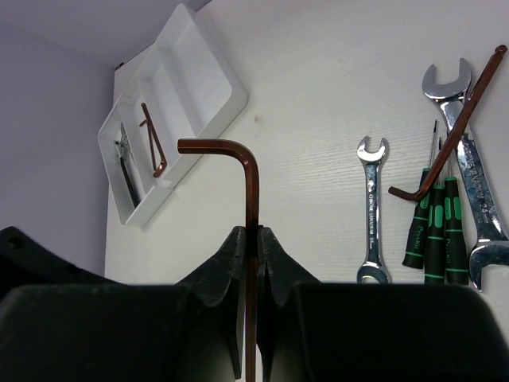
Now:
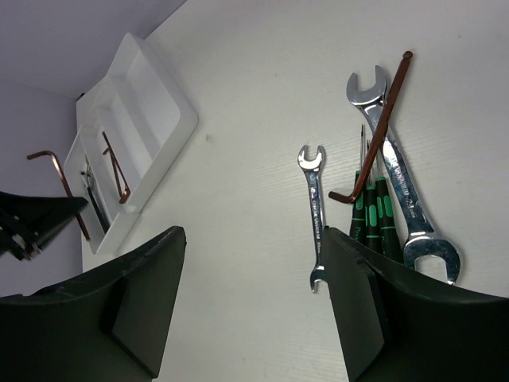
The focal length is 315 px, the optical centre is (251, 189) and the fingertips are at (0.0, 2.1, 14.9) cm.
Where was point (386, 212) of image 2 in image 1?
[454, 214]
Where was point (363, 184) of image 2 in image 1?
[431, 182]
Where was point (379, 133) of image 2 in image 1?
[457, 130]
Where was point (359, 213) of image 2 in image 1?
[422, 212]
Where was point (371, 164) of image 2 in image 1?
[443, 163]
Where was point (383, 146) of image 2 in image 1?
[459, 144]
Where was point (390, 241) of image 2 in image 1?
[457, 245]
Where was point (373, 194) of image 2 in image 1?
[441, 194]
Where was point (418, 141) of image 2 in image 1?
[501, 143]
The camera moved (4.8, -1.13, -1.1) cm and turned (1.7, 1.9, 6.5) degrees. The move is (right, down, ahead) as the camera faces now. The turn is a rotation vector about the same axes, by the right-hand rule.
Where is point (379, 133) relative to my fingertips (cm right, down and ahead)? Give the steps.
Match in image 1: (457, 130)
Lens distortion: small
Without the rotation = (457, 130) rotated by (-1.7, -1.9, -6.5) degrees = (434, 119)
Disparity in x = 434 - 379 = 55 px
Pixels from centre = 434 - 251 = 183 px
Depth = (focal length * move right - pixels from centre * move ahead) / disparity = (315 * 4.8 - 183 * (-1.1)) / 55 = (1512 - (-201.3)) / 55 = 1713.3 / 55 = 31.2 cm
Right of the camera ~ 12.8 cm
Down from the camera ~ -5.6 cm
From the fingertips = (right, down, depth) - fingertips = (12.8, -5.6, 31.2) - (0.0, 2.1, 14.9) = (12.8, -7.7, 16.3) cm
Between the fingers? no
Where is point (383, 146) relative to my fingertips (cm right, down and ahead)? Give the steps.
Match in image 1: (459, 144)
Lens distortion: small
Without the rotation = (459, 144) rotated by (-1.7, -1.9, -6.5) degrees = (438, 132)
Disparity in x = 438 - 383 = 55 px
Pixels from centre = 438 - 251 = 187 px
Depth = (focal length * move right - pixels from centre * move ahead) / disparity = (315 * 4.8 - 187 * (-1.1)) / 55 = (1512 - (-205.7)) / 55 = 1717.7 / 55 = 31.2 cm
Right of the camera ~ 13.2 cm
Down from the camera ~ -4.4 cm
From the fingertips = (right, down, depth) - fingertips = (13.2, -4.4, 31.2) - (0.0, 2.1, 14.9) = (13.2, -6.5, 16.3) cm
Between the fingers? no
